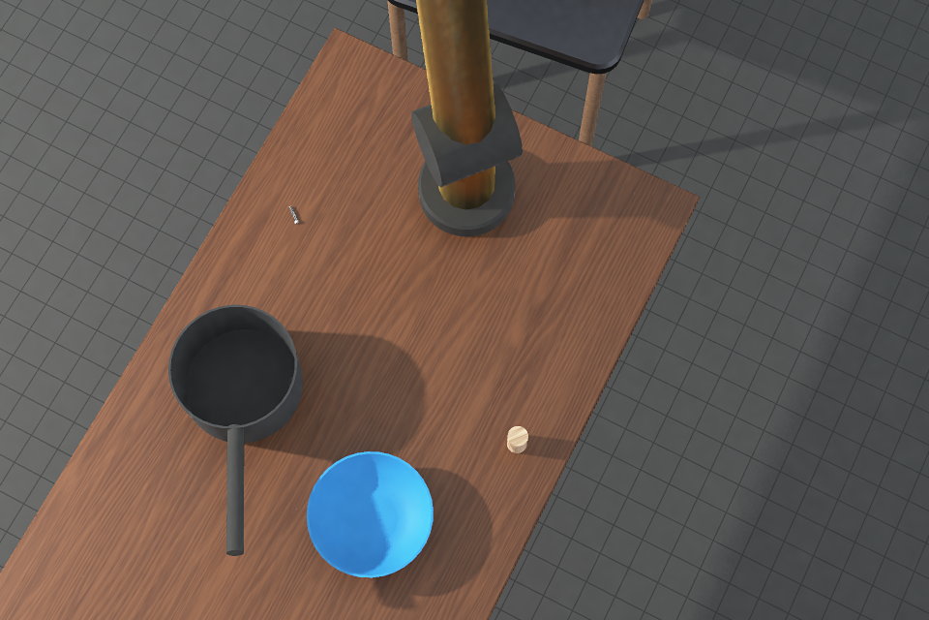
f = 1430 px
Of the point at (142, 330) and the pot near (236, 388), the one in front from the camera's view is the pot near (236, 388).
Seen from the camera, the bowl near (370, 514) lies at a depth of 1.91 m.
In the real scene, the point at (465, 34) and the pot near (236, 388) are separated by 0.63 m, point to point.
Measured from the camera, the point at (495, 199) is 2.02 m away.
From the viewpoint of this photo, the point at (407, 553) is 1.88 m away.
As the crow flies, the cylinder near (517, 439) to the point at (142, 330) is 1.11 m.
